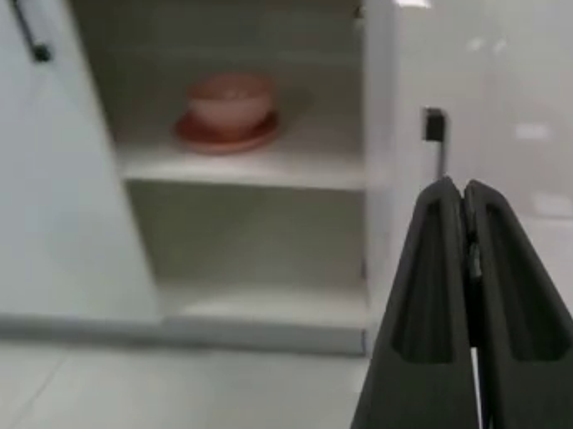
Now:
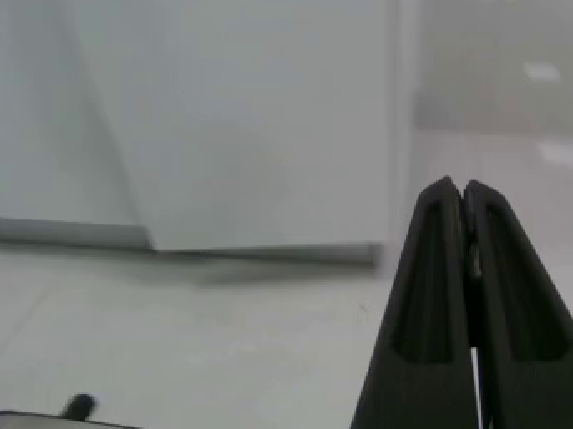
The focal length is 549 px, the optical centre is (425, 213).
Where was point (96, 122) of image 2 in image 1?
[100, 225]
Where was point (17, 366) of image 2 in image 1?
out of view
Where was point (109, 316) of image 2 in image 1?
[106, 410]
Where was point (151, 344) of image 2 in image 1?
out of view
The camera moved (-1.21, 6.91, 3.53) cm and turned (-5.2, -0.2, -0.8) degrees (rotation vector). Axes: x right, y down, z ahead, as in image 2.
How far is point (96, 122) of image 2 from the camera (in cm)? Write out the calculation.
Same point in image 1: (100, 225)
Lens distortion: small
Without the rotation = (100, 225) rotated by (5.2, 0.2, 0.8) degrees = (102, 171)
Disparity in y = 171 - 122 = 49 px
Pixels from centre = 171 - 213 = -42 px
Depth = (focal length · move down - pixels from centre · move ahead) / disparity = (549 · 6.91 - (-42) · 3.53) / 49 = (3793.59 - (-148.26)) / 49 = 3941.85 / 49 = 80.4 cm
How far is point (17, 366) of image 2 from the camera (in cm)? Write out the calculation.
Same point in image 1: out of view, so can't triangulate
Estimated depth ≈ 85.0 cm
